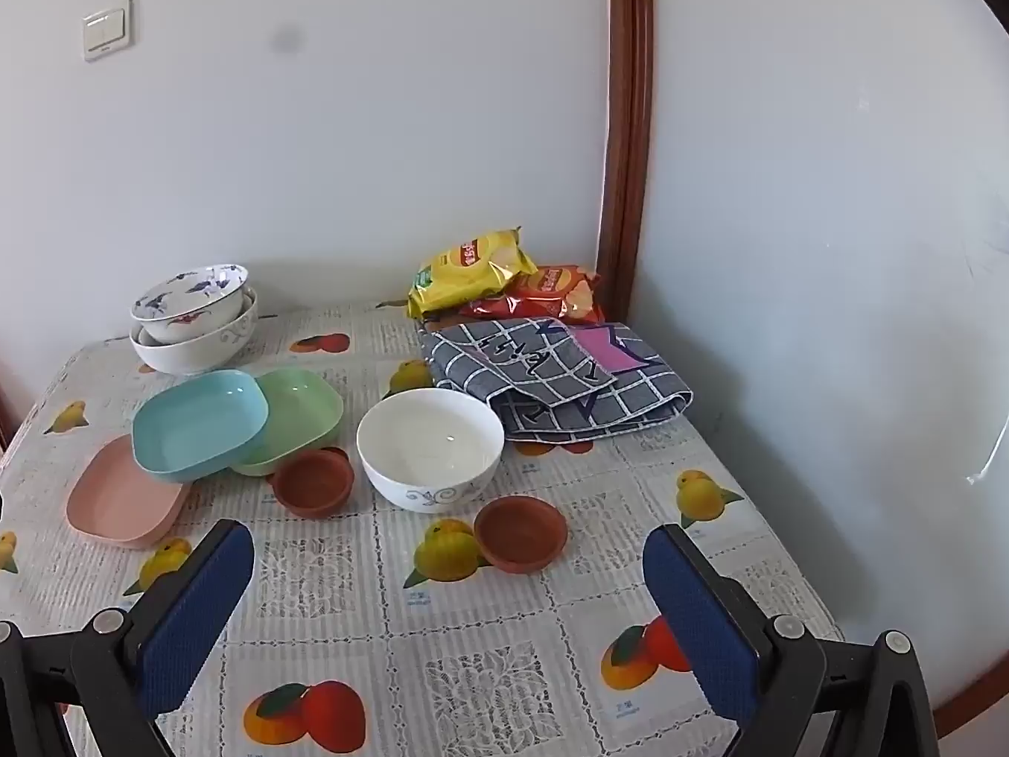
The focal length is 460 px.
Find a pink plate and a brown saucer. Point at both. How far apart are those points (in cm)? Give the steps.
Pink plate: at (115, 503), depth ≈ 36.4 cm
Brown saucer: at (520, 533), depth ≈ 34.5 cm
Difference in the image plane ≈ 39.3 cm
Depth difference = 36.4 − 34.5 = 1.9 cm
Total distance = √(difference in the image plane² + depth difference²) = √(39.3² + 1.9²) = 39.3 cm
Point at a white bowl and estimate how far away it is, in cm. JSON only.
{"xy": [430, 445], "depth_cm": 42.4}
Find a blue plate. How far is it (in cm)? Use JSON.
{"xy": [193, 428], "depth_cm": 41.9}
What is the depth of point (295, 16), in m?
0.45
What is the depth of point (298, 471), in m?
0.39
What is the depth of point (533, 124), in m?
0.63
